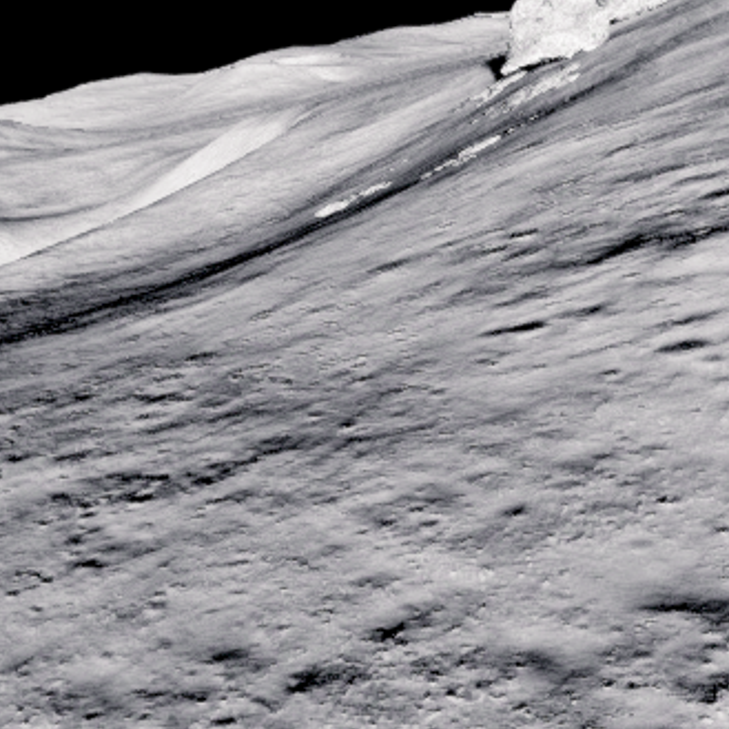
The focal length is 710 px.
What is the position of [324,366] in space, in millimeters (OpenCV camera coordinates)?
(-1089, 116, 17677)

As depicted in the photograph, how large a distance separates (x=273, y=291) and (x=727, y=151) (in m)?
14.0

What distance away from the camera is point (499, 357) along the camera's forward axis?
15.3 meters

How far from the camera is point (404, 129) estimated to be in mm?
60625

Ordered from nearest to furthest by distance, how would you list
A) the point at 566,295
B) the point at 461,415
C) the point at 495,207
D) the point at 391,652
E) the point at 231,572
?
the point at 391,652
the point at 231,572
the point at 461,415
the point at 566,295
the point at 495,207

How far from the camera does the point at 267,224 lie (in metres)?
50.8

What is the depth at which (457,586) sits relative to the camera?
31.4ft

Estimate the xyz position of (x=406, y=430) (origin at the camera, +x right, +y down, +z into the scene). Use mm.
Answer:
(720, 1318, 13673)

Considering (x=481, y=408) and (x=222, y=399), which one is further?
(x=222, y=399)

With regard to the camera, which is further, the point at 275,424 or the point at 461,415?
the point at 275,424

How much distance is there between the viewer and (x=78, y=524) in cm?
1361

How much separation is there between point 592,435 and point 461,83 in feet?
204

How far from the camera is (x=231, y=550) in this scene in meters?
11.5

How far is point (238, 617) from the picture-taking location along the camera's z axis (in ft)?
32.7

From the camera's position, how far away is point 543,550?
386 inches

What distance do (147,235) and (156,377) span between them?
44.4m

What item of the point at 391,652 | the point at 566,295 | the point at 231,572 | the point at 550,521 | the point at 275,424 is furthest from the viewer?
the point at 566,295

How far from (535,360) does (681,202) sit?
296 inches

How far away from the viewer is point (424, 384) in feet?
49.9

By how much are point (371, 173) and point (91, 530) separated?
41.3 meters

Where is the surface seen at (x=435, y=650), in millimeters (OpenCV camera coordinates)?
(833, 3541, 8620)

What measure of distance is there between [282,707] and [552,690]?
3132 mm

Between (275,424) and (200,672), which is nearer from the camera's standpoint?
(200,672)
